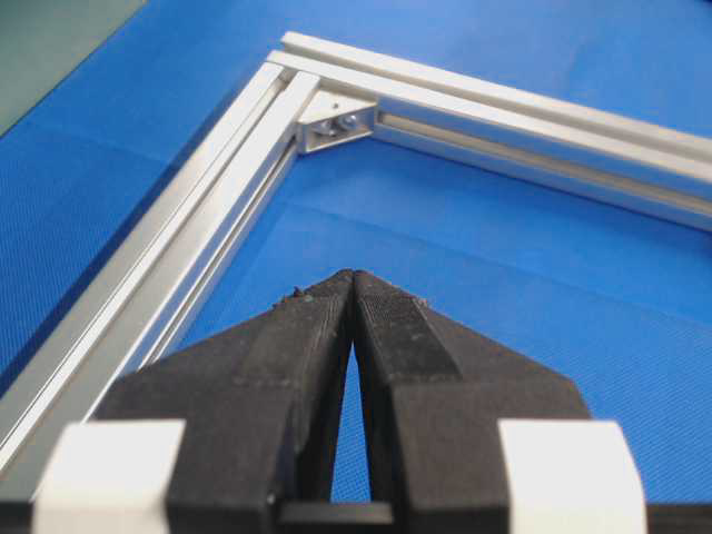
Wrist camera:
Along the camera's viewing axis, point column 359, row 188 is 33.2 centimeters out.
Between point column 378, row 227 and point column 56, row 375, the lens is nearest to point column 56, row 375.
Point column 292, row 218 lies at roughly 31.7 centimeters from the camera.
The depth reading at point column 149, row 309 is 25.8 centimeters.
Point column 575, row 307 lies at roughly 28.8 centimeters from the camera.
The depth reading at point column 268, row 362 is 8.4 centimeters.
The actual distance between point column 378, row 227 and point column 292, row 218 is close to 3.9 centimeters.
